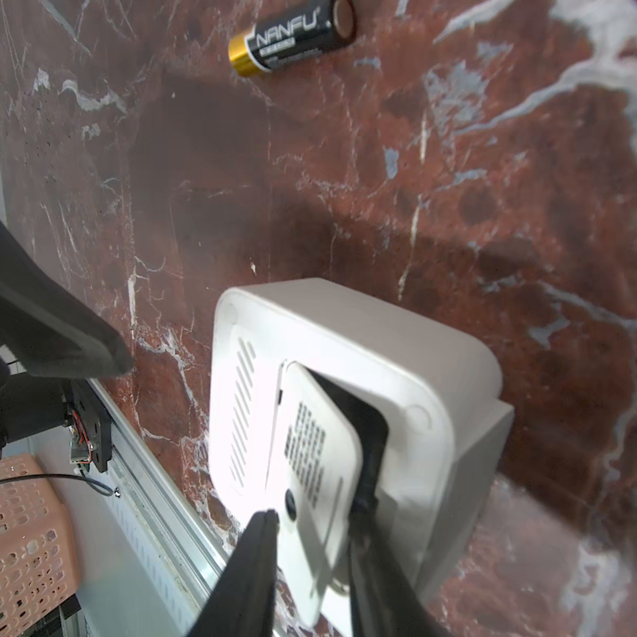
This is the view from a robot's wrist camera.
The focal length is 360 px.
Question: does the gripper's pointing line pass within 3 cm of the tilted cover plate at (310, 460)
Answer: yes

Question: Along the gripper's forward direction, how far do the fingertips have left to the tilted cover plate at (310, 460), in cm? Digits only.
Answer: 0.8

